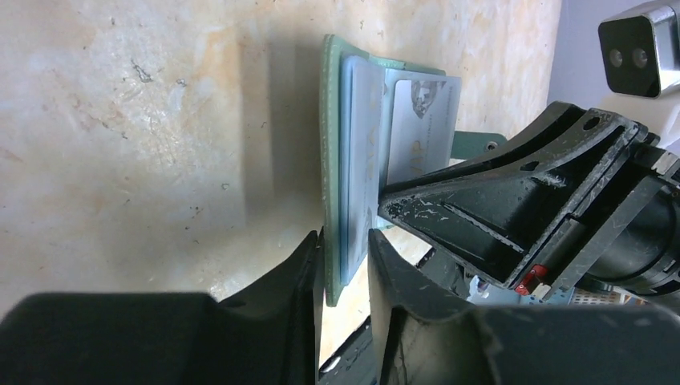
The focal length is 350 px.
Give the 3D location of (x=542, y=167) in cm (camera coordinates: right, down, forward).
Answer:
(9.5, -1.2, 16.7)

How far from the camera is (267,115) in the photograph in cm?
13.9

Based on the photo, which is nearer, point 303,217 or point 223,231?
point 223,231

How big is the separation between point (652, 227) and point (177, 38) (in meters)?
0.227

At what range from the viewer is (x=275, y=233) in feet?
0.511

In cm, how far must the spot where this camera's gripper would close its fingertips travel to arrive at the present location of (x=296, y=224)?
2.9

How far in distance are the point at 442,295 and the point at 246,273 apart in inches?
3.74

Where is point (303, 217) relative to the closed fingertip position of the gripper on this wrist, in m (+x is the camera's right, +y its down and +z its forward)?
(-0.020, -0.007, 0.019)

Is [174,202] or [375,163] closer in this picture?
[174,202]

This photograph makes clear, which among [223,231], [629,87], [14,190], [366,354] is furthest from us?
[366,354]

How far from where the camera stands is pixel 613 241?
0.573 feet

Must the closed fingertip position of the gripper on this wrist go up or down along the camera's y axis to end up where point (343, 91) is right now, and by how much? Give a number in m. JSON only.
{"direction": "up", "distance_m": 0.056}

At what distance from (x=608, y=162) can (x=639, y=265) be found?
6.4cm

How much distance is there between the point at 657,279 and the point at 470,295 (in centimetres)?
24.1

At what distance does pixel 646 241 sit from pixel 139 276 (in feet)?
0.750

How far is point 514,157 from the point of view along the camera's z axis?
19.4 centimetres

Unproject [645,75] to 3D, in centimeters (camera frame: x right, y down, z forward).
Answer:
(15.0, -5.9, 17.2)

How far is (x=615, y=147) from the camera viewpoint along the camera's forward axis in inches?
6.18

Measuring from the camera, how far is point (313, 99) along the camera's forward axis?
157mm

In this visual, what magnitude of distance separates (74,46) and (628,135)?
208 millimetres

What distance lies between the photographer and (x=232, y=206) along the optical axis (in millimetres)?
135

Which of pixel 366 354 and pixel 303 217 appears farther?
pixel 366 354

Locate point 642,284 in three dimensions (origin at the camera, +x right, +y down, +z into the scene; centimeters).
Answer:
(16.1, 5.0, 18.6)

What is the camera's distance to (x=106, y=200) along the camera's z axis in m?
0.101

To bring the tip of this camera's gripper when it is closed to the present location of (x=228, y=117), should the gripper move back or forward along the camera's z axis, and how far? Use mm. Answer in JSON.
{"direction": "back", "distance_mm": 24}

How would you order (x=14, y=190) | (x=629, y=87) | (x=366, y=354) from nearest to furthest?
(x=14, y=190), (x=629, y=87), (x=366, y=354)

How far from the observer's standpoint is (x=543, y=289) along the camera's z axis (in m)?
0.177
